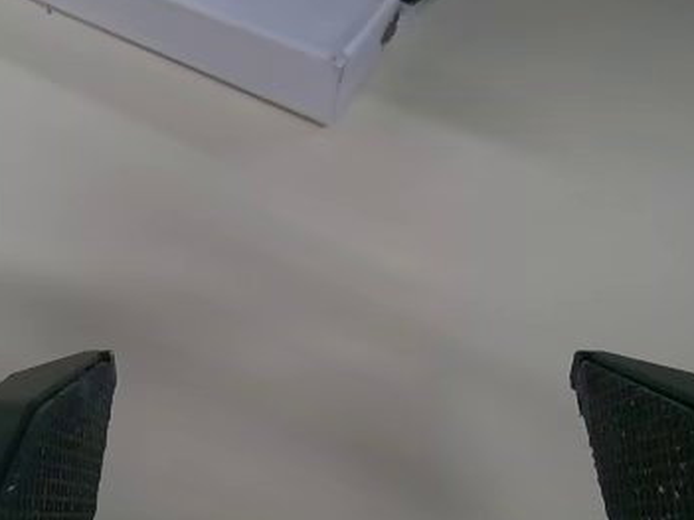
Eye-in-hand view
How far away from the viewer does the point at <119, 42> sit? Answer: 20.2 cm
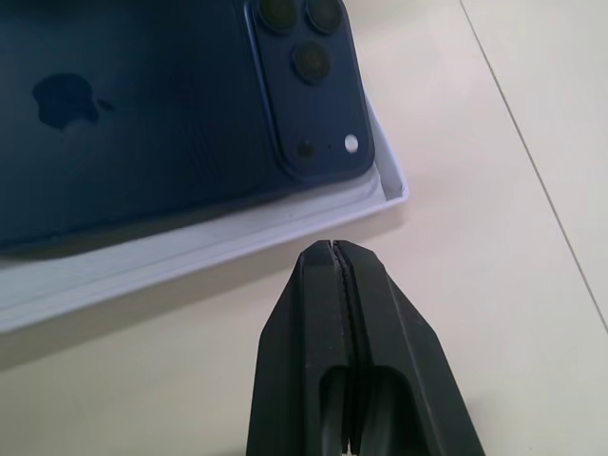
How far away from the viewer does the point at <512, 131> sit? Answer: 20.8 cm
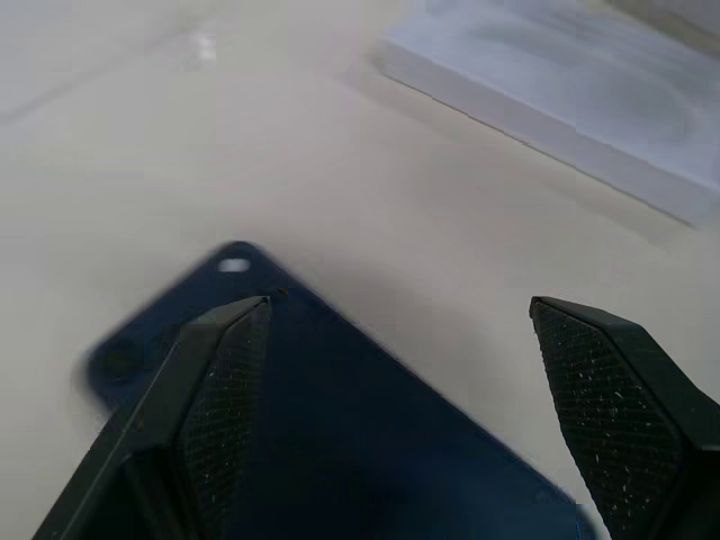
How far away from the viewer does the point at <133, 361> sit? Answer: 12.9 cm
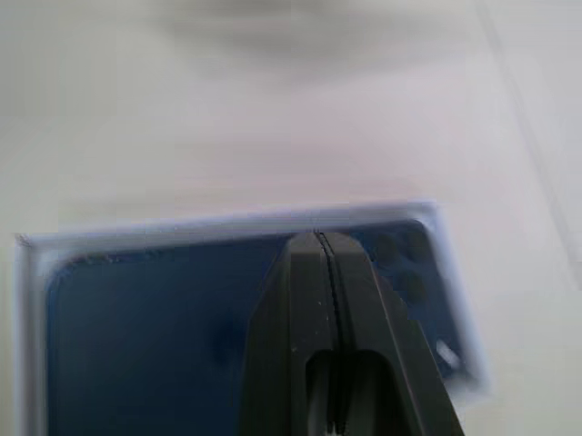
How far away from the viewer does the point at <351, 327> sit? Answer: 6.1 cm
